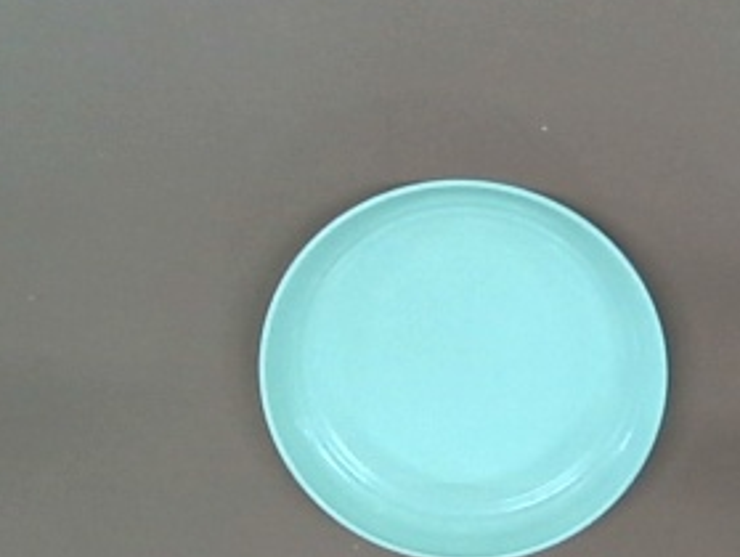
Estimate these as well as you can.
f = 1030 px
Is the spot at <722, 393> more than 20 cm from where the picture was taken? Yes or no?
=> yes
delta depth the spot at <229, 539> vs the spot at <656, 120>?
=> roughly 9.0 cm
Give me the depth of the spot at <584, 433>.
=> roughly 52.0 cm
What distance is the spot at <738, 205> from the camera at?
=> roughly 48.4 cm
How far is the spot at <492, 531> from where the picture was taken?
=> roughly 53.2 cm
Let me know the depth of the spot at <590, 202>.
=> roughly 49.5 cm
